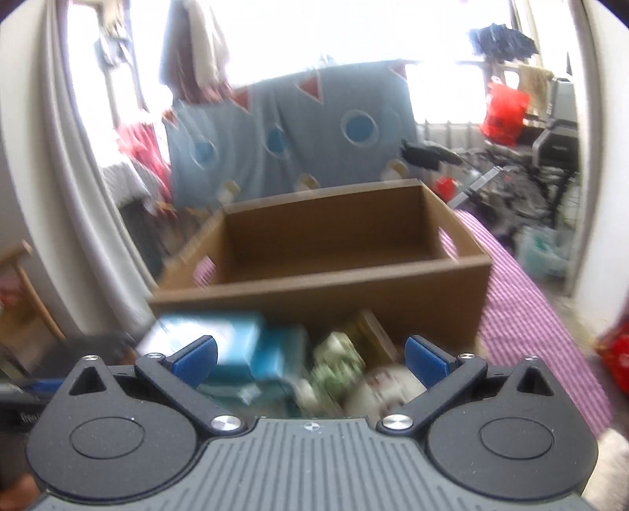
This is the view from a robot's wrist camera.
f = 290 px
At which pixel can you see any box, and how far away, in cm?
x=326, y=251, 53.9 cm
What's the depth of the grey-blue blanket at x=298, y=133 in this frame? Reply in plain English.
The camera is 167.6 cm from the grey-blue blanket at x=298, y=133.
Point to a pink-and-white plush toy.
I'd need a view that shows the pink-and-white plush toy, and this one doesn't.
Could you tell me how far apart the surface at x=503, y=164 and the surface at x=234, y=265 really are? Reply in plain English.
Estimated: 133.0 cm.
